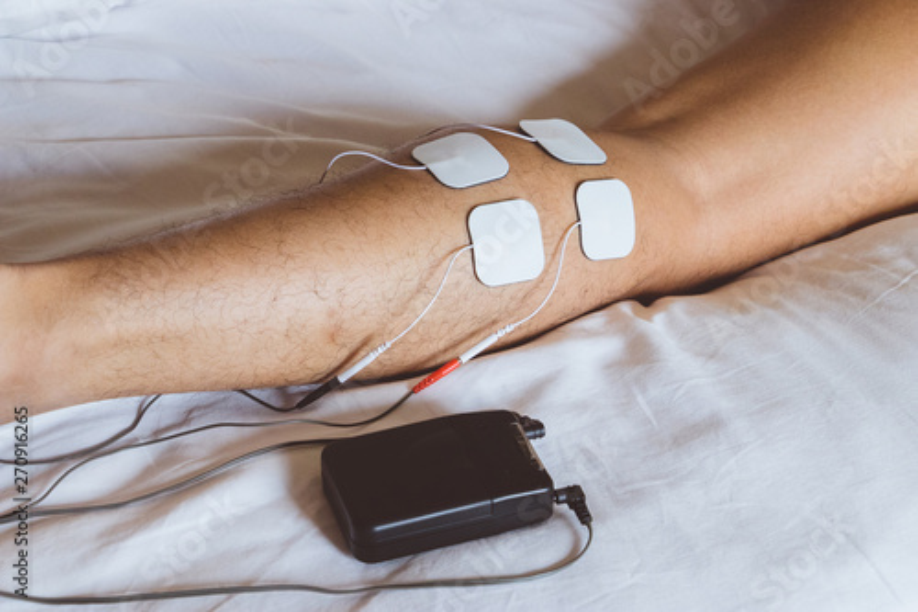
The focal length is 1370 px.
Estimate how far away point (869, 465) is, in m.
0.596
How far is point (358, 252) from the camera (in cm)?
65.2
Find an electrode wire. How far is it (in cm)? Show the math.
Position in the image: (368, 357)
Edges: (274, 410), (472, 247)
Size in the image = sqrt((472 - 274)^2 + (410 - 247)^2) = 256 px
Real size ≈ 12.2 cm
Depth = focal length * real size / size in the image = 1370 * 12.2 / 256 = 65.3 cm
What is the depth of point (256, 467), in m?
0.603
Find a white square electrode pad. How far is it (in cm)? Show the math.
Position in the image: (463, 160)
Edges: (412, 153), (509, 166)
Size in the image = sqrt((509 - 412)^2 + (166 - 153)^2) = 98 px
Real size ≈ 4.9 cm
Depth = focal length * real size / size in the image = 1370 * 4.9 / 98 = 68.5 cm
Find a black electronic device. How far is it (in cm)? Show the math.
Position in the image: (436, 484)
Edges: (329, 500), (542, 465)
Size in the image = sqrt((542 - 329)^2 + (500 - 465)^2) = 216 px
Real size ≈ 9.0 cm
Depth = focal length * real size / size in the image = 1370 * 9.0 / 216 = 57.1 cm
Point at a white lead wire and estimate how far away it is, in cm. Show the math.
Position in the image: (529, 317)
Edges: (465, 362), (579, 221)
Size in the image = sqrt((579 - 465)^2 + (362 - 221)^2) = 181 px
Real size ≈ 8.8 cm
Depth = focal length * real size / size in the image = 1370 * 8.8 / 181 = 66.6 cm
